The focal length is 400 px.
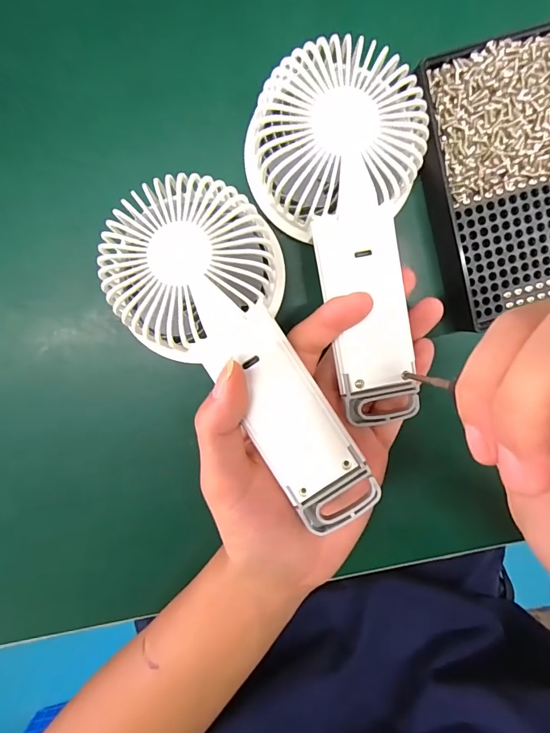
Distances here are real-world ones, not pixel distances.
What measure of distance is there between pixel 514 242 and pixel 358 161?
102mm

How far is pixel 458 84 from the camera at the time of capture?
194mm

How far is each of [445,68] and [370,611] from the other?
0.339 meters

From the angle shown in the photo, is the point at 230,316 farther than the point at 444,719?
No

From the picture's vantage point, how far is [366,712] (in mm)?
268

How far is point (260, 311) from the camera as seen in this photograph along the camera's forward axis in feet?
0.605

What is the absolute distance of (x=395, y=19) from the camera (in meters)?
0.235

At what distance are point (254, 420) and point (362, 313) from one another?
6.8 centimetres

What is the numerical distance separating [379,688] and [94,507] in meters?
0.457

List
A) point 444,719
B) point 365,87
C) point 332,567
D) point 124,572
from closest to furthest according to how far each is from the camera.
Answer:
1. point 365,87
2. point 332,567
3. point 444,719
4. point 124,572

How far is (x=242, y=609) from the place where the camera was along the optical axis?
0.203 m

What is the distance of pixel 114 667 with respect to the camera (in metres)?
0.232

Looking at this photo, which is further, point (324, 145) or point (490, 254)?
point (490, 254)

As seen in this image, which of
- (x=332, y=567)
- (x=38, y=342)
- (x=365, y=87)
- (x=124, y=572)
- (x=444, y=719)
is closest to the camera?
(x=365, y=87)

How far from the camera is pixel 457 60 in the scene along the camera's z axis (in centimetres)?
19.4

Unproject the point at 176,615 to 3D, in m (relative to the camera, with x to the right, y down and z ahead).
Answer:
(-0.054, 0.136, 0.218)

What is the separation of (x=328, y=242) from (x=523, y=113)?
11.6 centimetres

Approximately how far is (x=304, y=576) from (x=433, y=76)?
0.257m

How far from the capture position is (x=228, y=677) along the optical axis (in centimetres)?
21.4

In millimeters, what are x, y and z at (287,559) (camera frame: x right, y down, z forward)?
(6, 92, 191)

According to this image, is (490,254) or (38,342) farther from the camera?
(38,342)

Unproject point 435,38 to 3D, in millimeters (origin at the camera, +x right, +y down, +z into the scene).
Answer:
(93, -190, 230)

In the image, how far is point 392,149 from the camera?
0.590ft
